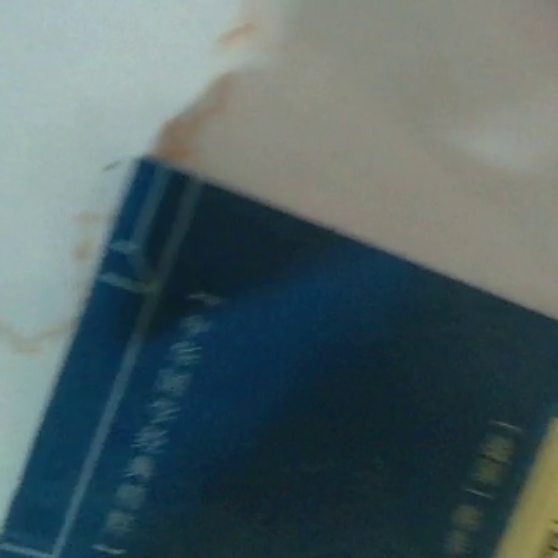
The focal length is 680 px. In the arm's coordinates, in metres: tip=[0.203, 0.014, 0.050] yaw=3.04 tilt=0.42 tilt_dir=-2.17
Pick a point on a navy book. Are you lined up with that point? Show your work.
Navy book: pixel (348, 419)
Going straight down, the gripper lands at: (227, 442)
Offset right in the picture ≈ 0.023 m
Offset up in the picture ≈ 0.003 m
Picture right, in the arm's axes = (cos(yaw), sin(yaw)) = (cos(3.04), sin(3.04)) = (-0.995, 0.101)
Picture up, in the arm's axes = (-sin(yaw), cos(yaw)) = (-0.101, -0.995)
Move = offset right · picture right + offset up · picture up = 0.023 · (-0.995, 0.101) + 0.003 · (-0.101, -0.995) = (-0.023, -0.001) m
Goal = tip + move = (0.203, 0.014) + (-0.023, -0.001) = (0.180, 0.013) m
Distance to move = √((-0.023)² + (-0.001)²) = 0.023 m
Lined up (within 0.02 m)? 0.023 ≥ 0.02, so no
